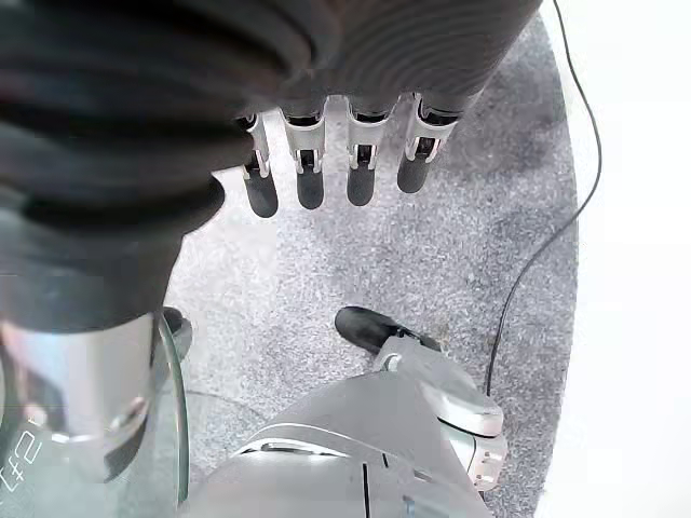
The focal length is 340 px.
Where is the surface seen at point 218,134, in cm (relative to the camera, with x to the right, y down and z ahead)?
(-2.2, -2.8, 6.5)

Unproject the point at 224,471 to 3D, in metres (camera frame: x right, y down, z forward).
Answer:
(-0.033, 0.060, 0.106)

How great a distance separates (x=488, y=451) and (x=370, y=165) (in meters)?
0.236

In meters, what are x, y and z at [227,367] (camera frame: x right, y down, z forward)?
(-0.207, 0.176, 0.678)

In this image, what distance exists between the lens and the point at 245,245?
72.3 centimetres

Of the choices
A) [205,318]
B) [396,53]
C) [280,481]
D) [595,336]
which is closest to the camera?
[396,53]

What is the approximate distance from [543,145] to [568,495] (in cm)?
63.4

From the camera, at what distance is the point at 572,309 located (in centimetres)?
60.5

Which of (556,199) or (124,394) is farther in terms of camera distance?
(556,199)

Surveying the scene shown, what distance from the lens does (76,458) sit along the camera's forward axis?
10.2cm

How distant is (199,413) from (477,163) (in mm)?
743

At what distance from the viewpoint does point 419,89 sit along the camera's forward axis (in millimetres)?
95

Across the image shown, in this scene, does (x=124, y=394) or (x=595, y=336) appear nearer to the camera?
(x=124, y=394)

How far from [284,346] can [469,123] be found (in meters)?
0.592

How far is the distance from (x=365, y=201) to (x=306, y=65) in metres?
0.123

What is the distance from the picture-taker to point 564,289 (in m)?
0.614

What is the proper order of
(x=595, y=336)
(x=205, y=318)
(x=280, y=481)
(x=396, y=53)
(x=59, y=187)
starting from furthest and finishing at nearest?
(x=205, y=318) > (x=595, y=336) > (x=280, y=481) > (x=396, y=53) > (x=59, y=187)

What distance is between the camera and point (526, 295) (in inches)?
24.41

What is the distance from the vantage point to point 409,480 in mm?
113

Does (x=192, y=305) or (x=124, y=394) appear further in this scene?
(x=192, y=305)

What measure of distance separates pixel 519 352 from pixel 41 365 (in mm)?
673

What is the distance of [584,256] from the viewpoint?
0.623 meters

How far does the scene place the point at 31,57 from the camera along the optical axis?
0.134 ft
